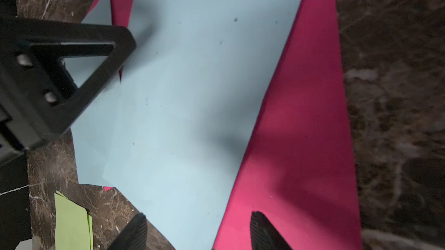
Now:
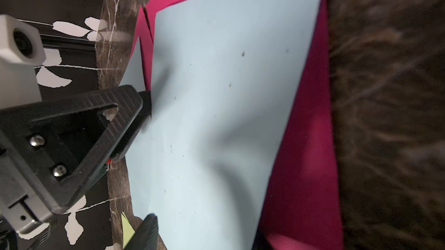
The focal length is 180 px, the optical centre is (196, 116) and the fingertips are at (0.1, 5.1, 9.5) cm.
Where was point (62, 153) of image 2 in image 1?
[48, 82]
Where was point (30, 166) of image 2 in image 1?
[18, 85]
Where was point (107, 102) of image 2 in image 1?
[104, 39]
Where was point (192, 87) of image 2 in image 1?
[177, 43]
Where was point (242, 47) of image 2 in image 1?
[235, 14]
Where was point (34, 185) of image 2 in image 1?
[22, 107]
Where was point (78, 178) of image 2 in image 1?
[72, 108]
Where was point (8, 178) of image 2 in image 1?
out of view
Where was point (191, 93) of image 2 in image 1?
[175, 49]
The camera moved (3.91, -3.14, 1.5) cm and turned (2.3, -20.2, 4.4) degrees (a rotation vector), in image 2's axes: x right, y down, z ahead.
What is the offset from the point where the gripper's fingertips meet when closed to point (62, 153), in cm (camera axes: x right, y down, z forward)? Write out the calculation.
Match in image 1: (48, 82)
Lens distortion: small
With the camera's turn undone = (48, 82) rotated by (-2.3, 20.2, -4.4) degrees = (132, 102)
Disparity in x = 132 - 62 = 70 px
Pixels from centre = 132 - 196 = -64 px
Depth = (focal length · move right - pixels from centre · move ahead) / disparity = (180 · 3.91 - (-64) · 1.5) / 70 = (703.8 - (-96)) / 70 = 799.8 / 70 = 11.4 cm
Right of the camera ≈ -8.4 cm
Down from the camera ≈ 2.2 cm
From the fingertips = (right, down, depth) - fingertips = (-8.4, 2.2, 11.4) - (0.1, 5.1, 9.5) = (-8.5, -2.9, 1.9) cm
Between the fingers? no
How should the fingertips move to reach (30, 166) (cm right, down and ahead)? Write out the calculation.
Match in image 1: (18, 85)
Lens distortion: small
With the camera's turn undone = (18, 85) rotated by (-2.3, 20.2, -4.4) degrees = (113, 107)
Disparity in x = 113 - 30 = 83 px
Pixels from centre = 113 - 196 = -83 px
Depth = (focal length · move right - pixels from centre · move ahead) / disparity = (180 · 3.91 - (-83) · 1.5) / 83 = (703.8 - (-124.5)) / 83 = 828.3 / 83 = 10.0 cm
Right of the camera ≈ -9.2 cm
Down from the camera ≈ 2.6 cm
From the fingertips = (right, down, depth) - fingertips = (-9.2, 2.6, 10.0) - (0.1, 5.1, 9.5) = (-9.3, -2.5, 0.5) cm
Between the fingers? no
